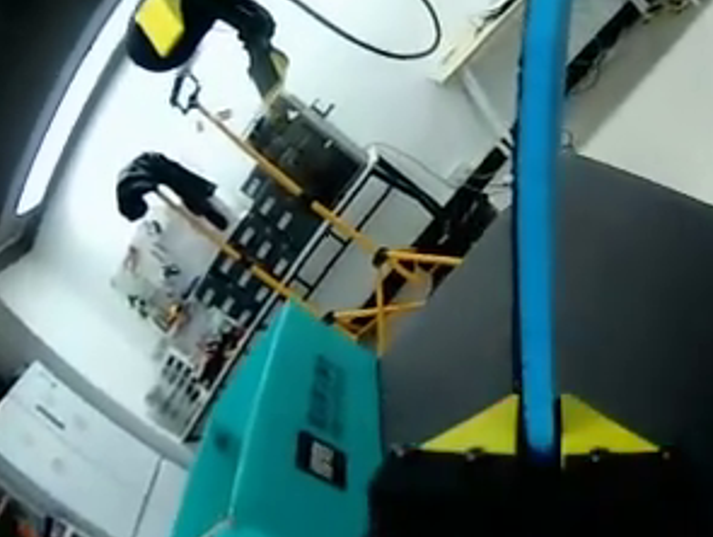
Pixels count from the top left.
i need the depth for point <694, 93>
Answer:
1673 mm
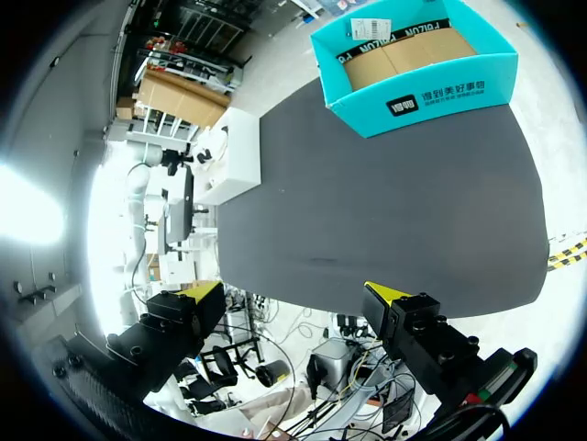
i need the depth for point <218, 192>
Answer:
729 mm
